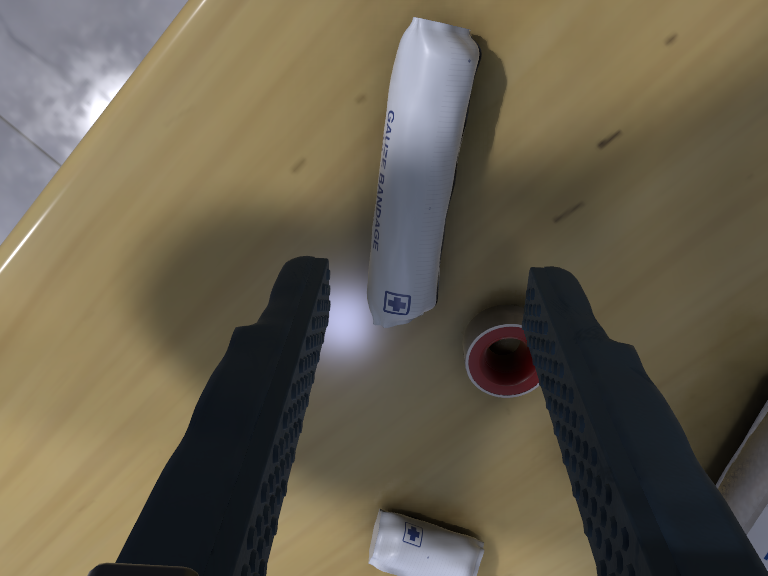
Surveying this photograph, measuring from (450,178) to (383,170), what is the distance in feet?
0.07

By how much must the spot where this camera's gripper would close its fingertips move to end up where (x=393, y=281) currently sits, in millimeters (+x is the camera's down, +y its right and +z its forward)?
(-3, -8, 65)

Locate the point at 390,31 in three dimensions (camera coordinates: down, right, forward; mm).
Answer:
(-86, 2, 222)

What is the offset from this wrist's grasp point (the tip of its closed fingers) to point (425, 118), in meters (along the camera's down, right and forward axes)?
(-0.054, 0.002, 0.041)

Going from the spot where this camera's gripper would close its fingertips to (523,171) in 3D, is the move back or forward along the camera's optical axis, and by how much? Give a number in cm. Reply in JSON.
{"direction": "forward", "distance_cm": 7.2}

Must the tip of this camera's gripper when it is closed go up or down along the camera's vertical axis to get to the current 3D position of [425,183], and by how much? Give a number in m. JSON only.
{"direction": "up", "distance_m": 0.035}

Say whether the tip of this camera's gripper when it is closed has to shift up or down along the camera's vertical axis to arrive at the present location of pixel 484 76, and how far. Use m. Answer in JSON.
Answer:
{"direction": "up", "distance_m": 0.073}

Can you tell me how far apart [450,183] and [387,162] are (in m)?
0.02

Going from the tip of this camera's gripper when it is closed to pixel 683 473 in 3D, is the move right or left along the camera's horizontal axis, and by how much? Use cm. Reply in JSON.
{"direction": "right", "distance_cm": 3.2}

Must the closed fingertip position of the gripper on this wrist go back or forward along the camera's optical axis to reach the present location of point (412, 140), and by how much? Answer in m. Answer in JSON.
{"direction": "forward", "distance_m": 0.044}

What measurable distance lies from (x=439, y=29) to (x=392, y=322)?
101mm

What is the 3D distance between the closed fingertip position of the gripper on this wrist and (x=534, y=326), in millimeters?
30

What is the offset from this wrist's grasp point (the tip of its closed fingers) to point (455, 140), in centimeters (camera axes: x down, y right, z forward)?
(-4.9, 1.2, 4.9)

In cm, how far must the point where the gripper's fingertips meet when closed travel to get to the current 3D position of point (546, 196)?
9.7

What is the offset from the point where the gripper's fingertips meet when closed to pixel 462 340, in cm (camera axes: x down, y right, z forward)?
(2.0, 2.1, 10.3)

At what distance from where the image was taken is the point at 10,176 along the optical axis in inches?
42.69

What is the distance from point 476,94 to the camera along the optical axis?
229 millimetres

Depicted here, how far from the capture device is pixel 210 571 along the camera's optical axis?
0.08 meters

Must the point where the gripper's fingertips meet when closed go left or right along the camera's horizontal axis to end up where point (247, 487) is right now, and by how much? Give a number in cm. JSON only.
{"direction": "left", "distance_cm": 2.9}

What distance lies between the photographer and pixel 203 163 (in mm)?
244
